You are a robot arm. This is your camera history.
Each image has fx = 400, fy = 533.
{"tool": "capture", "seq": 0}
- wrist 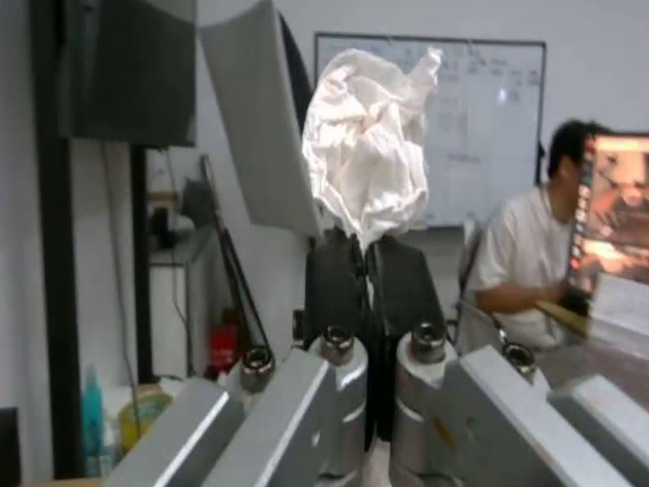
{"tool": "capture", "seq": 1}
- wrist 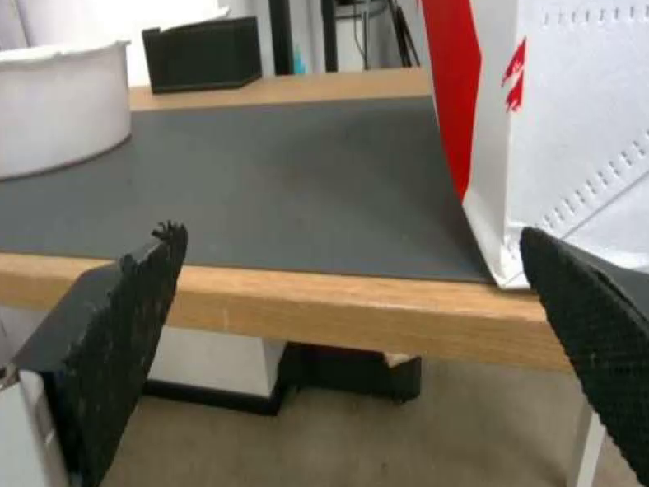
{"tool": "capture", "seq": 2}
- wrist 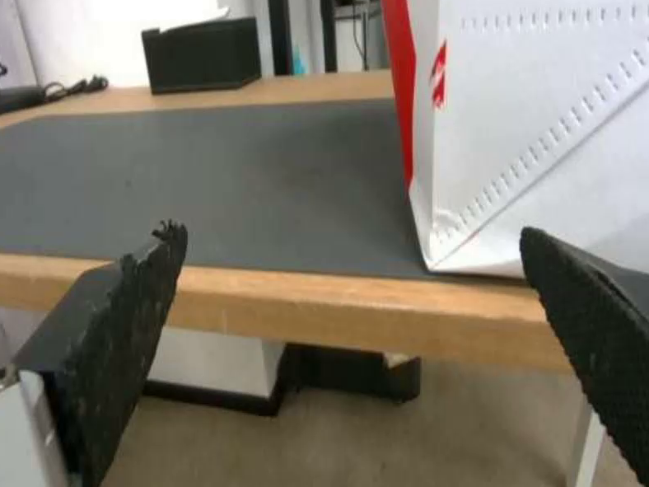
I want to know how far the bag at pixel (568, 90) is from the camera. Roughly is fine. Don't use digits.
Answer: Nineteen centimetres
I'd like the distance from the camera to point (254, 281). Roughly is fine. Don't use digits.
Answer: Twenty-six centimetres
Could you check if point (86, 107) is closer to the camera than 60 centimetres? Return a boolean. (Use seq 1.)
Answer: True
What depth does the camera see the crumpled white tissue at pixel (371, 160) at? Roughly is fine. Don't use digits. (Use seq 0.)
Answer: Thirteen centimetres
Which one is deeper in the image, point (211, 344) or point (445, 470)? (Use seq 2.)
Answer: Point (211, 344)
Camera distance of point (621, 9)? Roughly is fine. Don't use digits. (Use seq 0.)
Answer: Two hundred eighty-two centimetres
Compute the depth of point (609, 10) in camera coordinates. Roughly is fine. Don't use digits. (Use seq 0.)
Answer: Two hundred eighty-two centimetres
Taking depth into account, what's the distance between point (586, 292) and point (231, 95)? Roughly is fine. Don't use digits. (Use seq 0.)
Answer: One hundred thirty-eight centimetres
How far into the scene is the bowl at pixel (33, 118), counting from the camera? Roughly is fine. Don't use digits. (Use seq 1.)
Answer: Forty-one centimetres
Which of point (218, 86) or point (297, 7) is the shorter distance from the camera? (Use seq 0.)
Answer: Point (218, 86)
